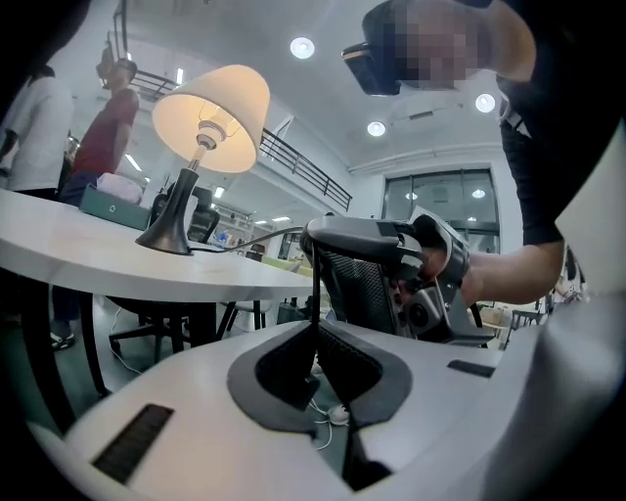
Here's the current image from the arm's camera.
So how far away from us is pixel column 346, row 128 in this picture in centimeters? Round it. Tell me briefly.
I'd say 398 centimeters.
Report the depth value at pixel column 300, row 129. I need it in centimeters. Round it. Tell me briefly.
Looks like 381 centimeters.
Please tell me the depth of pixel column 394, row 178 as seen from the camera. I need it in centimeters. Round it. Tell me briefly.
I'd say 466 centimeters.
